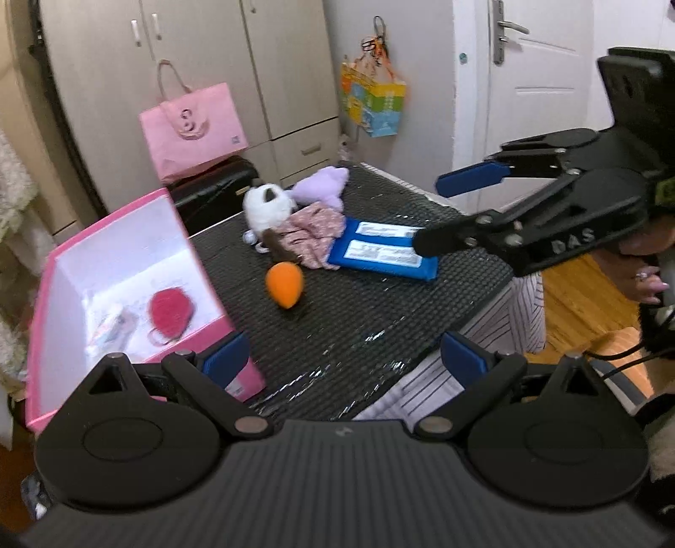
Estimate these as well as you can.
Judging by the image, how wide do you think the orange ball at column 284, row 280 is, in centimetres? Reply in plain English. To fit around the orange ball at column 284, row 280, the fingers should spread 4.5 cm.
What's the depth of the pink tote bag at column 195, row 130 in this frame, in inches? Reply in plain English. The range from the camera to the pink tote bag at column 195, row 130 is 34.8 in.
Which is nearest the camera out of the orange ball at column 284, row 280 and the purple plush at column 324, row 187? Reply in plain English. Of the orange ball at column 284, row 280 and the purple plush at column 324, row 187, nearest the camera position is the orange ball.
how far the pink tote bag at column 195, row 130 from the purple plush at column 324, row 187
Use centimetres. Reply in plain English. Going straight from the pink tote bag at column 195, row 130 to the purple plush at column 324, row 187 covers 68.8 cm.
